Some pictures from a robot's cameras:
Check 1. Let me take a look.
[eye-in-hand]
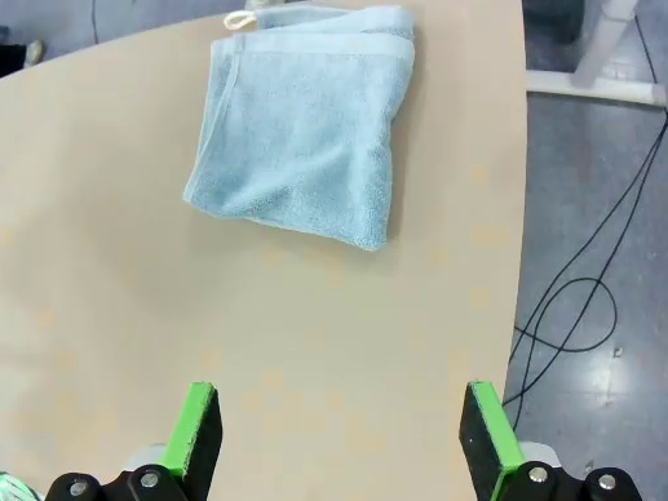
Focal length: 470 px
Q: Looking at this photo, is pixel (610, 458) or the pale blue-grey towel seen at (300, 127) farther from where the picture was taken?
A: Pixel (610, 458)
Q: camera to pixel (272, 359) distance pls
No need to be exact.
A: Approximately 395 mm
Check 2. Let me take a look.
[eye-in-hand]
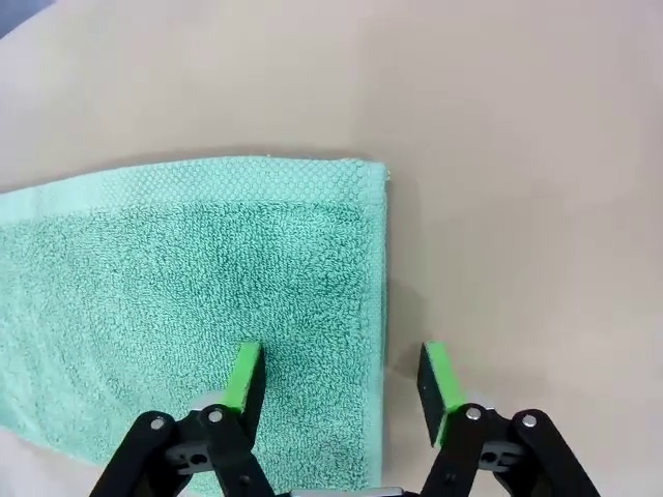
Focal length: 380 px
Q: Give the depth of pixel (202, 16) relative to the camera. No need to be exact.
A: Approximately 122 mm
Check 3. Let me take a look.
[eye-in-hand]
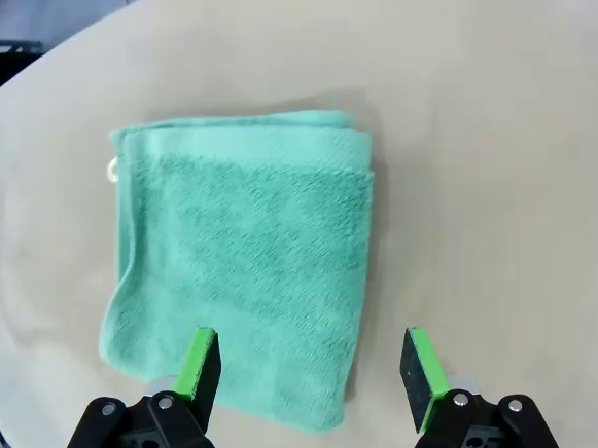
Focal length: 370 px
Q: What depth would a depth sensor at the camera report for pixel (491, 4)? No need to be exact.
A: Approximately 163 mm
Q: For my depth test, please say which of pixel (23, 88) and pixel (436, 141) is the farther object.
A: Pixel (23, 88)
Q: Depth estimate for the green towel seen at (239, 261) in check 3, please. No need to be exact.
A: Approximately 208 mm
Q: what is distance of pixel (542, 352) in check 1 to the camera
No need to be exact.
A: Approximately 1142 mm
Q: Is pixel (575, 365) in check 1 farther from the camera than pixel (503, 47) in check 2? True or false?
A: True
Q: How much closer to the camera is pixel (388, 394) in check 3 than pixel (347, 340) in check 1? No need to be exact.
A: 163 mm
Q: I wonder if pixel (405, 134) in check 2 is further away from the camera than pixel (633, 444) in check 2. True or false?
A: False
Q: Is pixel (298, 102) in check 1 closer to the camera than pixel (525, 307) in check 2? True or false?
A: False
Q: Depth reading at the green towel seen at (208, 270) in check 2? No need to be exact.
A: Approximately 141 mm
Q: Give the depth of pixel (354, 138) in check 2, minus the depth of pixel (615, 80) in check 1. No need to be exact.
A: -912 mm
